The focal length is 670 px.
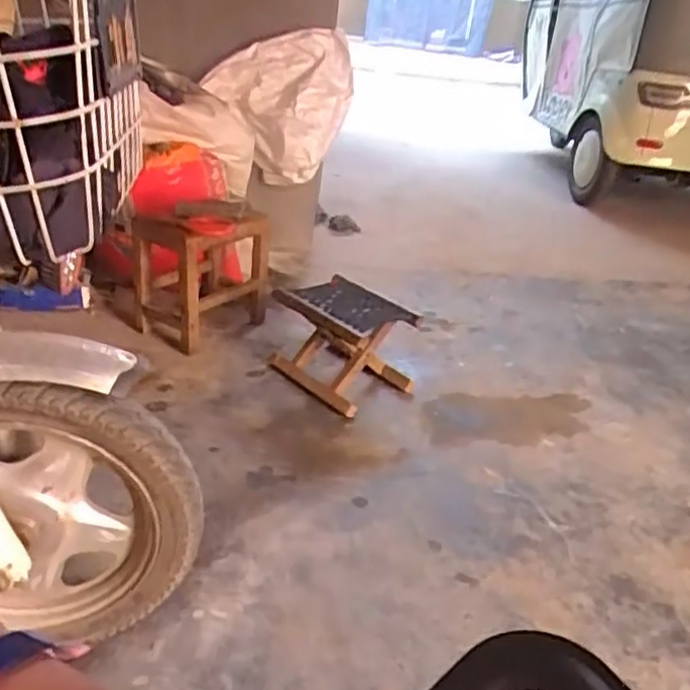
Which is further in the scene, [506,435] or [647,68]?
[647,68]

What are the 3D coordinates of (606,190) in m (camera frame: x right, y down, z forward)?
(1.066, -0.631, 2.711)

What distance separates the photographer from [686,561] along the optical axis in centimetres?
111.9

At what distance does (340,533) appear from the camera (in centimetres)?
110.0

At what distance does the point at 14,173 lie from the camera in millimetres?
478

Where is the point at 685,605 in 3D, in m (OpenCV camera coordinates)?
(0.530, 0.406, 1.036)

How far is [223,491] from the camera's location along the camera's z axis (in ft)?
3.85

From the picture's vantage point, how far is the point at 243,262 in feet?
6.61

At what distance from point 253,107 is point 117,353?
1548 mm

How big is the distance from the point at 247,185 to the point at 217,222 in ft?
2.22

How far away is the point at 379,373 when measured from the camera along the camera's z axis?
5.020ft

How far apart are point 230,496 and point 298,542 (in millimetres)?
163

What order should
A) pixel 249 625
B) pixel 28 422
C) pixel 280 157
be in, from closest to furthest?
pixel 28 422 → pixel 249 625 → pixel 280 157

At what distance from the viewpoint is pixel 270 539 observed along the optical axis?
1.10 meters

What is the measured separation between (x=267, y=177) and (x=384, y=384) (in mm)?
950

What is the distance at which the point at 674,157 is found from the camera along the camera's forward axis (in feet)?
8.15

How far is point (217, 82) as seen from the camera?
1.96m

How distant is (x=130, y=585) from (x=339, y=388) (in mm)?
727

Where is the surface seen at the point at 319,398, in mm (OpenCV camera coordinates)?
(-56, 118, 1453)

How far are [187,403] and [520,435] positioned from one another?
27.81 inches

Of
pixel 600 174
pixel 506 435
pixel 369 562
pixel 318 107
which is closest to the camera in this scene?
pixel 369 562

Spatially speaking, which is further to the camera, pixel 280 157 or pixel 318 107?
pixel 280 157

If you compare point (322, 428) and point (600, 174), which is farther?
point (600, 174)
